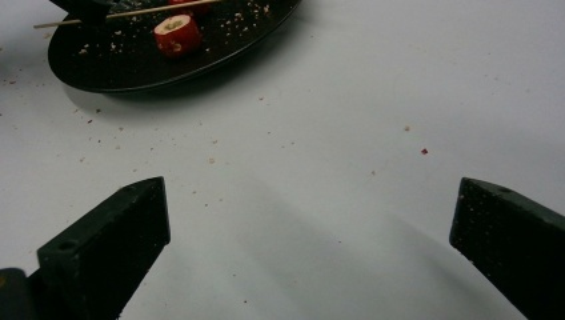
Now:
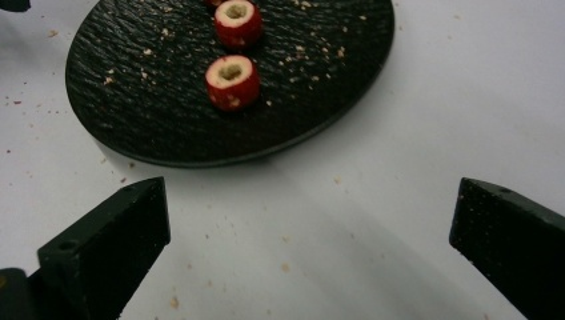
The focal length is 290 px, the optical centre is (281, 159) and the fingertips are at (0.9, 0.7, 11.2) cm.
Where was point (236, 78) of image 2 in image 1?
[177, 27]
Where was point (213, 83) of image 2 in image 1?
[158, 32]
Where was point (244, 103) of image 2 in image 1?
[185, 48]
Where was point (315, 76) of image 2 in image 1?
[245, 27]
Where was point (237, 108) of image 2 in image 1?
[180, 54]
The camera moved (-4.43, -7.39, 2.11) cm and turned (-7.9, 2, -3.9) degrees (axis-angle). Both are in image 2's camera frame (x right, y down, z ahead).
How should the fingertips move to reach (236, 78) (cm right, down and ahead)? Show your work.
In image 1: (177, 27)
Lens distortion: small
Corrected for the turn = (177, 27) rotated by (7.9, -2, 3.9) degrees = (168, -35)
Parallax in y = -35 - 78 = -113 px
Pixels from centre = -35 - 159 = -194 px
Depth = (focal length × move down - pixels from centre × move ahead) / parallax = (290 × (-7.39) - (-194) × 2.11) / (-113) = (-2143.1 - (-409.34)) / (-113) = -1733.76 / (-113) = 15.3 cm
Right of the camera = (x - centre x) × depth / focal length = (236 - 281) × 15.3 / 290 = -2.4 cm
Down from the camera = (y - centre y) × depth / focal length = (78 - 159) × 15.3 / 290 = -4.3 cm
From the fingertips = (right, down, depth) - fingertips = (-2.4, -4.3, 15.3) - (0.9, 0.7, 11.2) = (-3.3, -5.0, 4.1) cm
If I closed now, would that point be between the fingertips? no
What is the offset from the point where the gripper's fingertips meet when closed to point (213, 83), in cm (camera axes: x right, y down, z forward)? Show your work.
In image 1: (158, 32)
Lens distortion: small
Corrected for the turn = (158, 32) rotated by (7.9, -2, 3.9) degrees = (147, -31)
Parallax in y = -31 - 83 = -114 px
Pixels from centre = -31 - 159 = -190 px
Depth = (focal length × move down - pixels from centre × move ahead) / parallax = (290 × (-7.39) - (-190) × 2.11) / (-114) = (-2143.1 - (-400.9)) / (-114) = -1742.2 / (-114) = 15.3 cm
Right of the camera = (x - centre x) × depth / focal length = (213 - 281) × 15.3 / 290 = -3.6 cm
Down from the camera = (y - centre y) × depth / focal length = (83 - 159) × 15.3 / 290 = -4.0 cm
From the fingertips = (right, down, depth) - fingertips = (-3.6, -4.0, 15.3) - (0.9, 0.7, 11.2) = (-4.5, -4.7, 4.1) cm
If I closed now, would that point be between the fingertips? no
